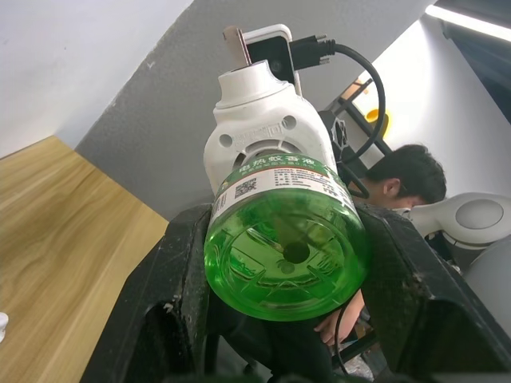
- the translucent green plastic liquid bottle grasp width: 3.9 centimetres
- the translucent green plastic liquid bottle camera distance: 8.2 centimetres
